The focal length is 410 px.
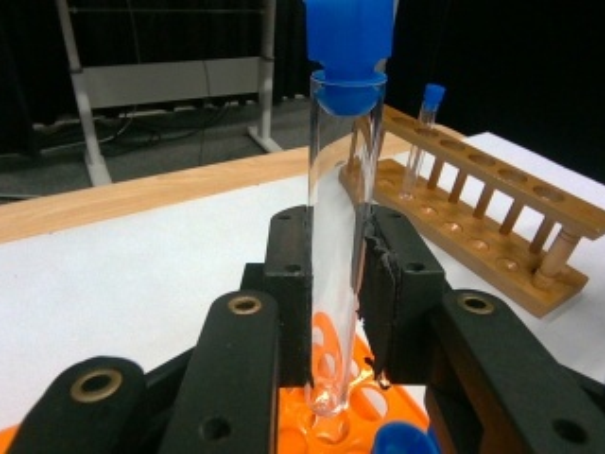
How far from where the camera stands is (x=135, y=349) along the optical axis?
26.2cm

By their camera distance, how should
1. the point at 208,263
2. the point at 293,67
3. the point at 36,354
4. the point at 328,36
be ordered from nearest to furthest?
the point at 328,36
the point at 36,354
the point at 208,263
the point at 293,67

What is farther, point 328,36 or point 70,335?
point 70,335

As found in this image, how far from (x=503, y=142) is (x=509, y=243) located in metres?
0.299

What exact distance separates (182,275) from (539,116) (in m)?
1.095

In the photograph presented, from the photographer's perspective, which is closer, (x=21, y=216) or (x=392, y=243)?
(x=392, y=243)

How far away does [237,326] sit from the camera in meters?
0.066

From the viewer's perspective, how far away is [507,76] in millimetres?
1146

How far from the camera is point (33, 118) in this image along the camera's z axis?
1862 millimetres

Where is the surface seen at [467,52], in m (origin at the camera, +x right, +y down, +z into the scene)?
(0.503, -0.533, 1.252)

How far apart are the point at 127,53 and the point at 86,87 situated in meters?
0.370

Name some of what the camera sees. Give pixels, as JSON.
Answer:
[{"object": "clear test tube", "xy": [337, 218]}]

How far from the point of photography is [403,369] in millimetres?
83

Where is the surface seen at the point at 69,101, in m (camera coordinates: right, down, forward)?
(-1.106, -0.596, 1.918)

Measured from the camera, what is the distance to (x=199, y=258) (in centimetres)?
33.9

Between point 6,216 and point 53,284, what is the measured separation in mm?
146

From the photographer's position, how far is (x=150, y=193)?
1.466ft

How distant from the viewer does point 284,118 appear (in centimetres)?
230.7
